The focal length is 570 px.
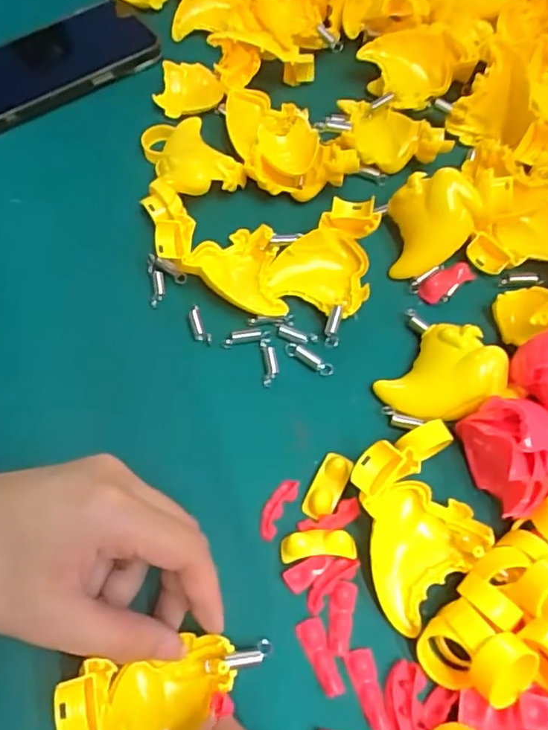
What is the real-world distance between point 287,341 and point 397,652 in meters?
0.156

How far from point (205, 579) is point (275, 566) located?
0.048m

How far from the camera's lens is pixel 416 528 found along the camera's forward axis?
0.258 meters

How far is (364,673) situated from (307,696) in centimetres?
2.5

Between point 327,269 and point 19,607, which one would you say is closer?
point 19,607

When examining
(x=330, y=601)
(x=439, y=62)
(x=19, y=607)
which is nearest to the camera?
(x=19, y=607)

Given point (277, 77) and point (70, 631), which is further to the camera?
point (277, 77)

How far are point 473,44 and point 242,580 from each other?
340 millimetres

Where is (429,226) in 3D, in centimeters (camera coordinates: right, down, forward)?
(8.6, -7.6, 31.4)

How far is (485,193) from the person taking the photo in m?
0.302

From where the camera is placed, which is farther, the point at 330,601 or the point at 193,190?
the point at 193,190

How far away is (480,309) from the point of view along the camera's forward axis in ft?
1.035

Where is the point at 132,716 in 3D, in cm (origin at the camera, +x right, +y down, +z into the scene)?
(-5.4, 13.3, 21.5)

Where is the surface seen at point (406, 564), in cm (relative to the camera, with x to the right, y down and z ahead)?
(5.9, 8.8, 25.3)

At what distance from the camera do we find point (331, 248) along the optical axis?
322 mm

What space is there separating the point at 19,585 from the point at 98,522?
0.032 meters

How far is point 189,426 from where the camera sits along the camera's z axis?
30.5 cm

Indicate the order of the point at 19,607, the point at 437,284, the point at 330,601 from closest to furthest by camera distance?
the point at 19,607 < the point at 330,601 < the point at 437,284

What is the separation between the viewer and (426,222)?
0.314m

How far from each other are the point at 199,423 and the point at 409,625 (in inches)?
5.50

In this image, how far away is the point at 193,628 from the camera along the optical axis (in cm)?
23.4

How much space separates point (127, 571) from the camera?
0.786 feet

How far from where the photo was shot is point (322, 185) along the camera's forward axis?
34.3 cm
